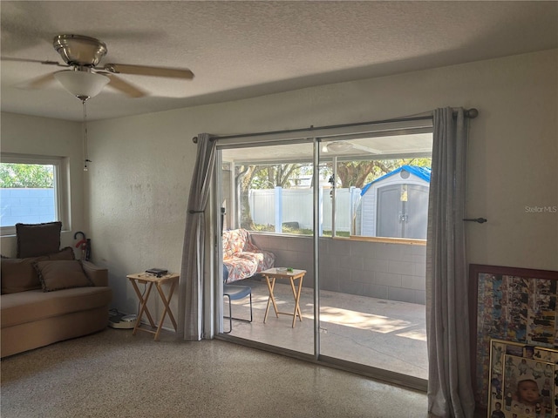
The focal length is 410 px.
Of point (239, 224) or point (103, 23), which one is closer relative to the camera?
point (103, 23)

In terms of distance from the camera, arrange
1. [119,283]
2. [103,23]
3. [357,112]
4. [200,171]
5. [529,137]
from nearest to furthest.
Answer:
[103,23]
[529,137]
[357,112]
[200,171]
[119,283]

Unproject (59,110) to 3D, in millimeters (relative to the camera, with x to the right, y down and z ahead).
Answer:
(-2317, -1045, 4352)

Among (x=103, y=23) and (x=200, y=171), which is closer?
(x=103, y=23)

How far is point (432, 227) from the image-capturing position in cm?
282

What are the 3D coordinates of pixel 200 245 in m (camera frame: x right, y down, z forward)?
(-0.79, 0.36, 4.11)

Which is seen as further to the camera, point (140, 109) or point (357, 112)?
point (140, 109)

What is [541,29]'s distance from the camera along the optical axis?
2.18 m

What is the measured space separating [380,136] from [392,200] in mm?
525

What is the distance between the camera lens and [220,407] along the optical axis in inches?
113

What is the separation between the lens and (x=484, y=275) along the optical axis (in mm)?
2768

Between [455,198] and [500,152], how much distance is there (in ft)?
1.33

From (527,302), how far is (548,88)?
1.35 metres

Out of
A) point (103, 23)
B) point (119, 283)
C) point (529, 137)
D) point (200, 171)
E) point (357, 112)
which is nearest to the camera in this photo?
point (103, 23)

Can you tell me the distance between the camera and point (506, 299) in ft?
8.86

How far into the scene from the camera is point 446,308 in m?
2.76

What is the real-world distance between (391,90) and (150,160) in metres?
2.73

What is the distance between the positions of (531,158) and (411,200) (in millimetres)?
877

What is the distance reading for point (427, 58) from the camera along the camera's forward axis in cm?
268

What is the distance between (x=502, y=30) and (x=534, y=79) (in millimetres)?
563

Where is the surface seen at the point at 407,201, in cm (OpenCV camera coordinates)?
(102, -6, 326)

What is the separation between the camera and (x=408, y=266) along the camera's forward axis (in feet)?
10.9

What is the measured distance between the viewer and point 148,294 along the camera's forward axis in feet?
14.1
